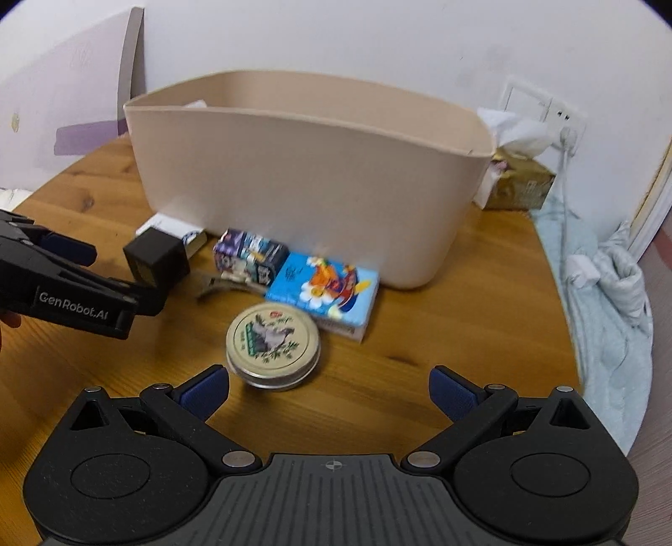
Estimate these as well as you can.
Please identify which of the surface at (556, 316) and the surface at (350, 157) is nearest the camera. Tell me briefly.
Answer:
The surface at (350, 157) sits closer.
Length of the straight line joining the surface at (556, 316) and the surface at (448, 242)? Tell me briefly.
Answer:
Straight line: 5.9in.
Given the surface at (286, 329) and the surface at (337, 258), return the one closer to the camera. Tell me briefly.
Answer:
The surface at (286, 329) sits closer.
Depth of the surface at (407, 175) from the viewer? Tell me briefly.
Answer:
I'd estimate 6.1in.
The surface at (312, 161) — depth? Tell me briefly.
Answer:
6.4in from the camera.
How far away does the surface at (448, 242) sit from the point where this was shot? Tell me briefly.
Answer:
The surface at (448, 242) sits about 7.8in away.
